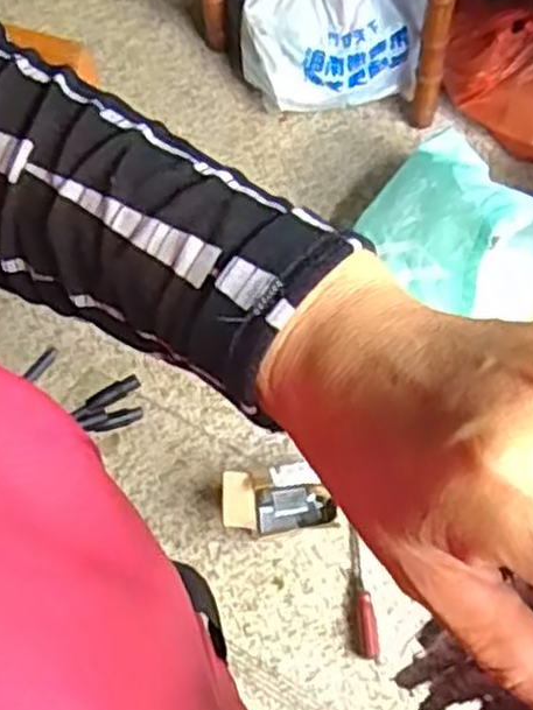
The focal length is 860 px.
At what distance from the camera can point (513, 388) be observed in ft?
0.62

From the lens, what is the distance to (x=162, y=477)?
1.17 metres

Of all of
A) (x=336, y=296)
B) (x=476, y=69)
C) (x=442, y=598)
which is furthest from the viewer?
(x=476, y=69)

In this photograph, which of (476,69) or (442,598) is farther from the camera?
(476,69)

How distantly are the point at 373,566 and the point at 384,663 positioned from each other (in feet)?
0.39

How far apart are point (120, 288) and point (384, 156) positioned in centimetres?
117.9

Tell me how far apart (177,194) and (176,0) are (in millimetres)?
1410

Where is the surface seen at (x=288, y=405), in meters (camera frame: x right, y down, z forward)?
(0.007, 0.014, 0.238)

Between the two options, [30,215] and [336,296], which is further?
[30,215]

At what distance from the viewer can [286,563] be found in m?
1.11

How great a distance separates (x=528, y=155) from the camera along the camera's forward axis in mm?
1315

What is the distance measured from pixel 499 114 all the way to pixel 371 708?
0.85 metres

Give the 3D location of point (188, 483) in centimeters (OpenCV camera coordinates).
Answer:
(-10.3, 17.4, 117.1)

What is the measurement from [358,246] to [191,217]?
0.163 feet

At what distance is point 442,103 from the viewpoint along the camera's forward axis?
53.37 inches

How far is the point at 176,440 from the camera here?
3.932 ft

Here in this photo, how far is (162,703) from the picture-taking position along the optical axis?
245 mm

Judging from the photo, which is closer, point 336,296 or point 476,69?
point 336,296

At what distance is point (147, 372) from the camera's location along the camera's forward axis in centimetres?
124.2

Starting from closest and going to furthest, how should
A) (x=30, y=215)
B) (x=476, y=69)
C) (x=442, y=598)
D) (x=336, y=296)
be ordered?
(x=442, y=598)
(x=336, y=296)
(x=30, y=215)
(x=476, y=69)

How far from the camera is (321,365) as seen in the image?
22.8 centimetres

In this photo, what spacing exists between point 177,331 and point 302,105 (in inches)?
46.72

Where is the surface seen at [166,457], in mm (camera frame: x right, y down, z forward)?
(-134, 141, 1185)
